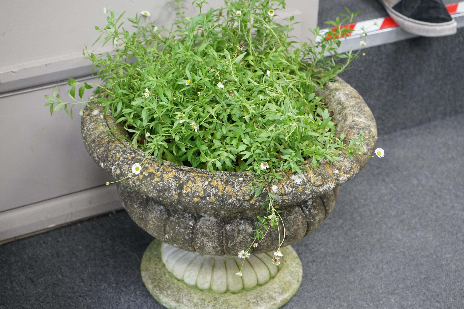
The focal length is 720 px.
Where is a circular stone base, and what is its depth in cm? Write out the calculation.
Location: (215, 300)
Opposite edges: (145, 286), (294, 292)
Size in the image = √((294 - 145)² + (292 - 286)²) = 149 px
Physical size ≈ 27.6 cm
Depth = focal length × physical size / size in the image = 720 × 27.6 / 149 = 133.4 cm
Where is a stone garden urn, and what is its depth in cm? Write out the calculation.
Location: (225, 215)
Opposite edges: (150, 233), (369, 157)
Size in the image = √((369 - 150)² + (233 - 157)²) = 232 px
Physical size ≈ 39.1 cm
Depth = focal length × physical size / size in the image = 720 × 39.1 / 232 = 121.3 cm
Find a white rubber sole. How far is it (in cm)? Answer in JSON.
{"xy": [413, 23], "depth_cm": 158.4}
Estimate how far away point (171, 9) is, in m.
1.374
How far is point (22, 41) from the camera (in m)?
1.296
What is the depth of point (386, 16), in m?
1.652
